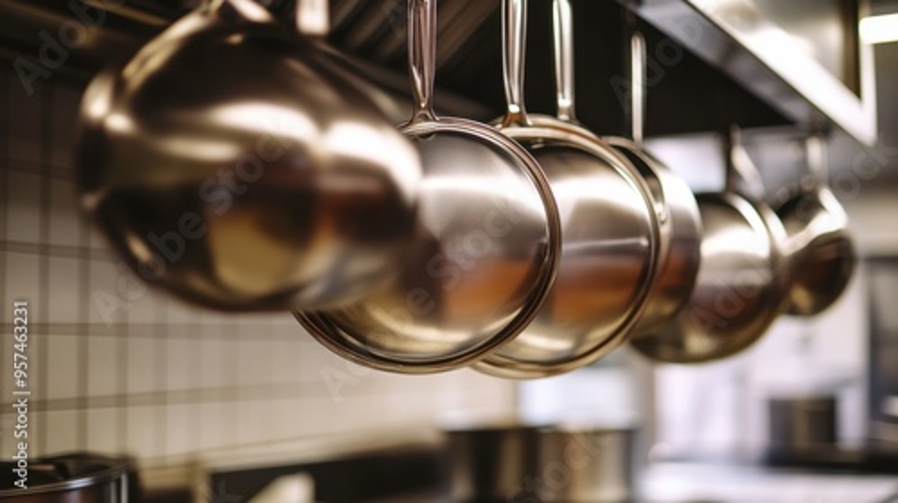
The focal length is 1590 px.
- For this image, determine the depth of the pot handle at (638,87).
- 1.94 m.
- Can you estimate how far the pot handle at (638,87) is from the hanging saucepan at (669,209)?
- 0.29 m.
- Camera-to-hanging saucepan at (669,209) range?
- 1.69 m.
